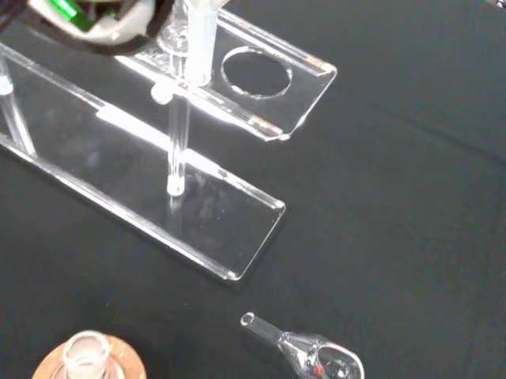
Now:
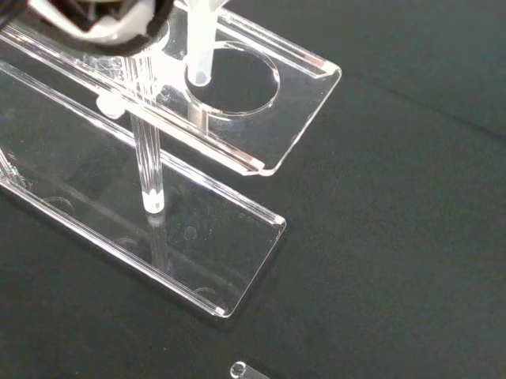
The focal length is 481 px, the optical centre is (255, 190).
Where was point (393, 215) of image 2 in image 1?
[375, 205]
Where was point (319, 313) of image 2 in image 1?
[313, 280]
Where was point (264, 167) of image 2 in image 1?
[282, 132]
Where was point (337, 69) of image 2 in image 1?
[333, 69]
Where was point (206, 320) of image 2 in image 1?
[220, 283]
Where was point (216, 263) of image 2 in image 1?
[227, 238]
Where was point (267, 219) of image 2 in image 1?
[269, 204]
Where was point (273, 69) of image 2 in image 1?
[286, 68]
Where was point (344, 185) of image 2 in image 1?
[334, 180]
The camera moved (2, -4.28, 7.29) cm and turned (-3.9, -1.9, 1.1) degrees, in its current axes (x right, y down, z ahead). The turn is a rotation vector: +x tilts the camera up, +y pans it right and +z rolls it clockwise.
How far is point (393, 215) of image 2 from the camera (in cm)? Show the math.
Same point in image 1: (375, 205)
Lens distortion: small
With the camera's turn undone = (375, 205) rotated by (3.9, 1.9, -1.1) degrees = (392, 170)
Shift in y = 170 - 215 = -45 px
Pixels from centre = 170 - 190 = -20 px
Depth = (focal length * move down - pixels from centre * move ahead) / shift = (481 * (-4.28) - (-20) * 7.29) / (-45) = (-2058.68 - (-145.8)) / (-45) = -1912.88 / (-45) = 42.5 cm
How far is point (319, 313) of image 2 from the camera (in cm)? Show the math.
Same point in image 1: (313, 280)
Lens distortion: small
With the camera's turn undone = (313, 280) rotated by (3.9, 1.9, -1.1) degrees = (330, 246)
Shift in y = 246 - 313 = -67 px
Pixels from centre = 246 - 190 = 56 px
Depth = (focal length * move down - pixels from centre * move ahead) / shift = (481 * (-4.28) - 56 * 7.29) / (-67) = (-2058.68 - 408.24) / (-67) = -2466.92 / (-67) = 36.8 cm
